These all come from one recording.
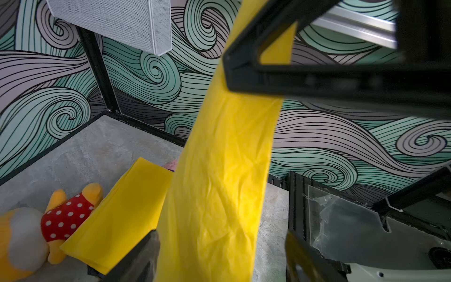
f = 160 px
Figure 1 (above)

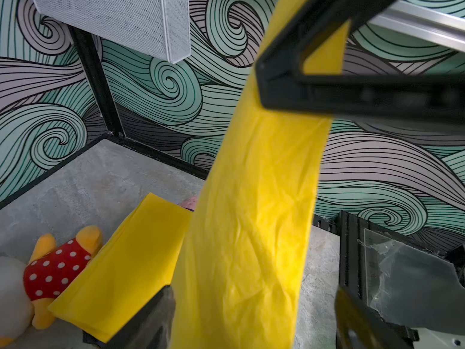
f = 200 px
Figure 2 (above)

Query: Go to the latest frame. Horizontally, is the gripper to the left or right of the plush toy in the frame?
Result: Right
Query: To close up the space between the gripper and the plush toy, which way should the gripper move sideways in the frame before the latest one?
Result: Left
